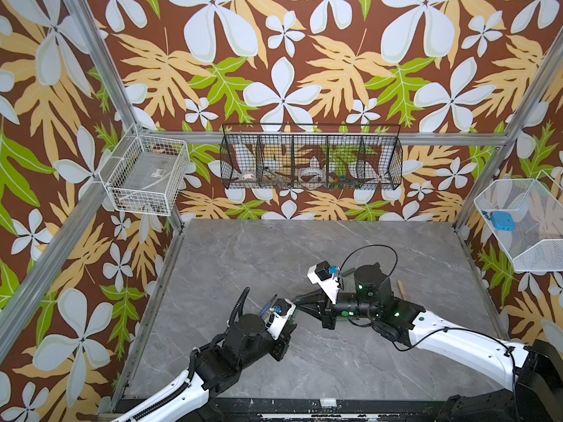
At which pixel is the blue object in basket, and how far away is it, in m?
(502, 220), 0.874 m
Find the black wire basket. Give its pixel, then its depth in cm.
(273, 156), 101.5 cm
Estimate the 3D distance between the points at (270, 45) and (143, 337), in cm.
95.5
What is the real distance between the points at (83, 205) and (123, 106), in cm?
35.3
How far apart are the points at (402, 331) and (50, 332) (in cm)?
73.5
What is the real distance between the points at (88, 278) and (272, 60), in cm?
74.4
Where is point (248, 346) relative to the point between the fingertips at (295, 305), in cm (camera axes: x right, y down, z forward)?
-9.2, 6.2, -11.9
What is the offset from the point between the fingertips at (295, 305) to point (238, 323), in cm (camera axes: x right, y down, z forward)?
-11.1, 1.2, -12.6
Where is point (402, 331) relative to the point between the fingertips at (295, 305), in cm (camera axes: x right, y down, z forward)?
21.1, 2.4, -14.3
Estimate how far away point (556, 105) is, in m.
0.783
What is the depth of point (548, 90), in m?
0.822
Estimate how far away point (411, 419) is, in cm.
76.9
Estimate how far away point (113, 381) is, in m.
0.857
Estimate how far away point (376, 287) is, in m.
0.574
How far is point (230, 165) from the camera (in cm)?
101.2
